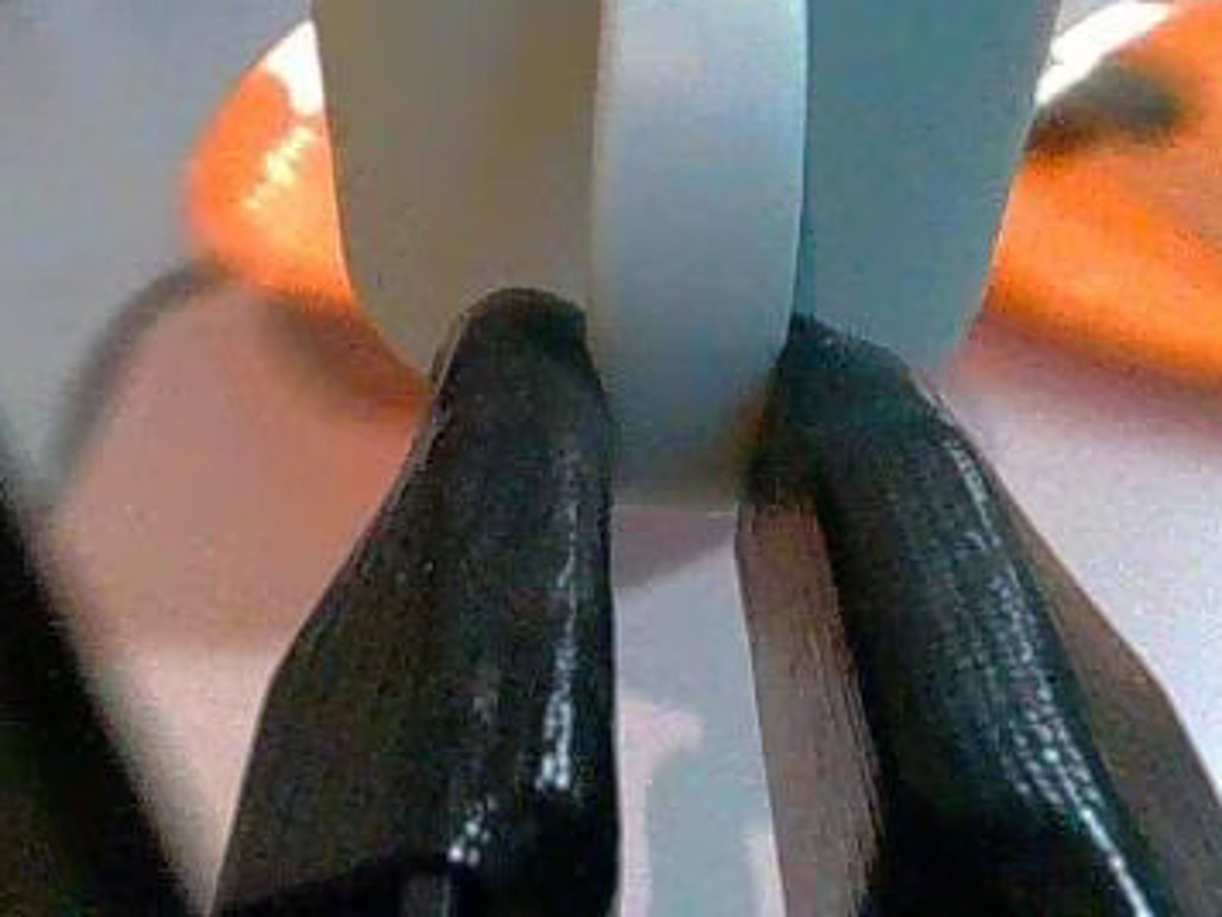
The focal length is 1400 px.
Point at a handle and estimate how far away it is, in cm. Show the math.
Pixel: (705, 18)
Endpoints: (595, 156), (801, 156)
Apparent size = 801 - 595 = 206 px
True size: about 1.3 cm
Distance = focal length * true size / apparent size = 1400 * 1.3 / 206 = 8.8 cm
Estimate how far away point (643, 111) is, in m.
0.09
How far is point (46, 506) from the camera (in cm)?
32.1
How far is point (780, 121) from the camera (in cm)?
8.5
